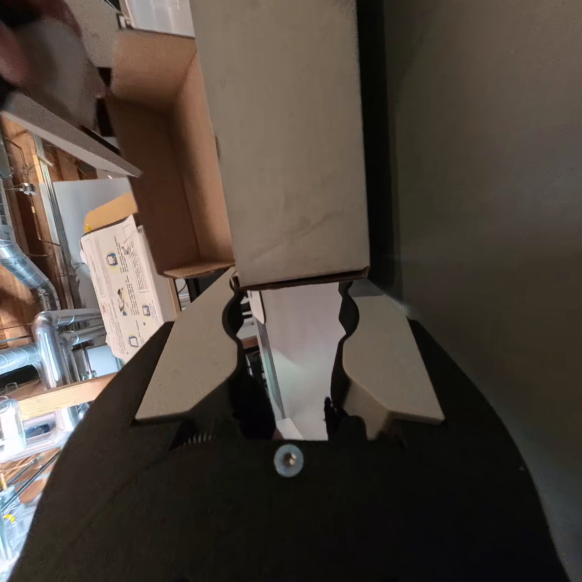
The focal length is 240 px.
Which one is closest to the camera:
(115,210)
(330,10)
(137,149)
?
(330,10)

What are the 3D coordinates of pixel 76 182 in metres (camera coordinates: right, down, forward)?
(-3.478, -1.760, 3.954)

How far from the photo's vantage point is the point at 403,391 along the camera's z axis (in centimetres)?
6.6

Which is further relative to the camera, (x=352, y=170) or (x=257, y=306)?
(x=257, y=306)

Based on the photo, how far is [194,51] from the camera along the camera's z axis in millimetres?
160

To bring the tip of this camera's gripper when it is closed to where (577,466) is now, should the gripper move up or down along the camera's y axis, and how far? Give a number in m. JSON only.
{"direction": "down", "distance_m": 0.062}

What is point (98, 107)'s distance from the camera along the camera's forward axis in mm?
181

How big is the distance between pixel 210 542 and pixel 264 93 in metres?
0.106

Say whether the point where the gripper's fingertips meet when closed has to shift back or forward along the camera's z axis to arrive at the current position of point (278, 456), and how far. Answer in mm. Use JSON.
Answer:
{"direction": "back", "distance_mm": 101}

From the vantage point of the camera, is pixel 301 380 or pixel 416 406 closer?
pixel 416 406

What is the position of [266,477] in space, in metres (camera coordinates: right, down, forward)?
(-0.005, 0.036, 0.047)

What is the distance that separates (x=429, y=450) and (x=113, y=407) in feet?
0.252

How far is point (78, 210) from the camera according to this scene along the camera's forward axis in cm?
392.7

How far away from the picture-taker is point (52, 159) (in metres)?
4.427

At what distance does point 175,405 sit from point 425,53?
5.13 inches

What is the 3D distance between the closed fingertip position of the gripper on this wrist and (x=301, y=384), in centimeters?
21.3

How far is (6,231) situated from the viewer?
2.482m

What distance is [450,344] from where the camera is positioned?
0.306 ft

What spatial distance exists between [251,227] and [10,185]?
14.792 ft

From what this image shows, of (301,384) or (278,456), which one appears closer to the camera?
(278,456)

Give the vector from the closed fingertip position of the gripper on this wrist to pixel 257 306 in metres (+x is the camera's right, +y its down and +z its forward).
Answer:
(-0.067, 0.046, 0.343)

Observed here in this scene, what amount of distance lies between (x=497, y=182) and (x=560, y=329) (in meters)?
0.042

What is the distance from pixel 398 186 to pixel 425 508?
0.334 feet

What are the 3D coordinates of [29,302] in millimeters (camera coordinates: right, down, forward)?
(-3416, 153, 3191)

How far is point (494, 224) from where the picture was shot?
0.071 meters

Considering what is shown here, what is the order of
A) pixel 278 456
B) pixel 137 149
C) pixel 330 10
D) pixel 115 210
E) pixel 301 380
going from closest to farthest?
pixel 278 456
pixel 330 10
pixel 137 149
pixel 301 380
pixel 115 210

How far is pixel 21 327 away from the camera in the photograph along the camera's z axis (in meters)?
3.051
